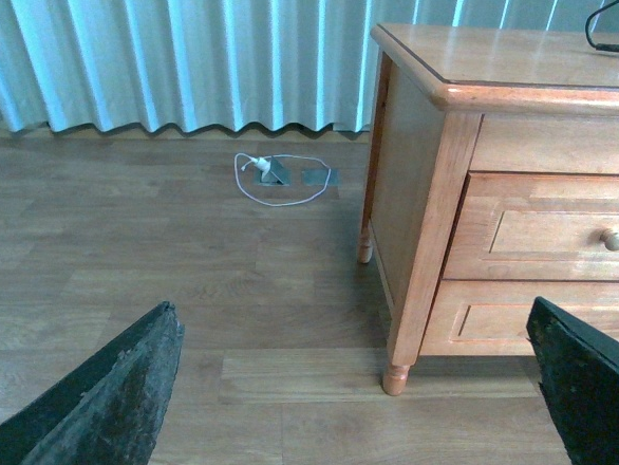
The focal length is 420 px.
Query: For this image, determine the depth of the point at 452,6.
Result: 54.0in
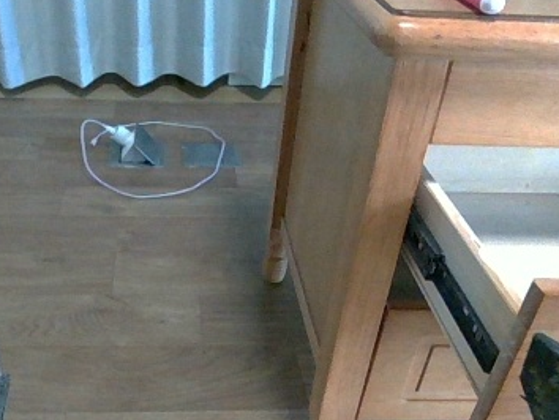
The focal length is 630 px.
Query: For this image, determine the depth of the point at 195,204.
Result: 47.9in
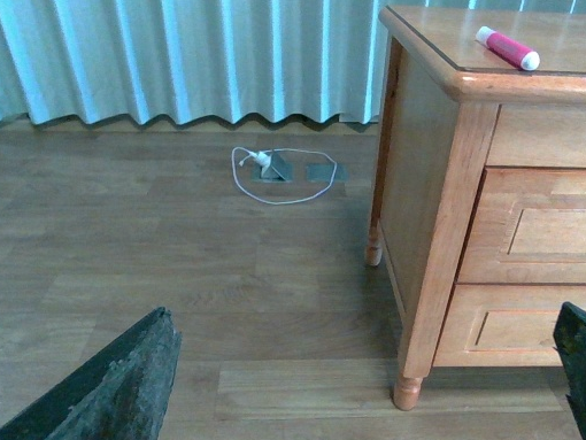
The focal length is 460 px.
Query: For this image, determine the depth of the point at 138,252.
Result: 41.7in
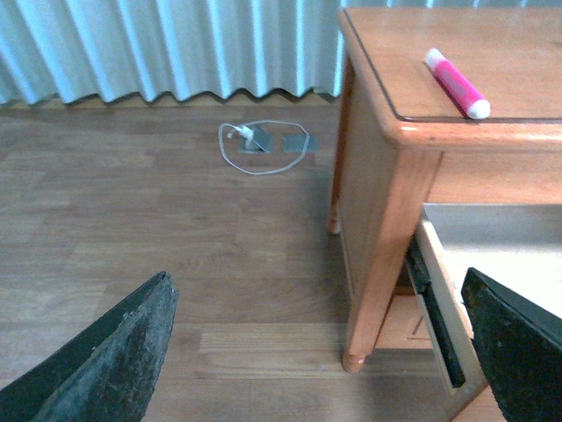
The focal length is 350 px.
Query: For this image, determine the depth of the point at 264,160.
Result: 47.4in
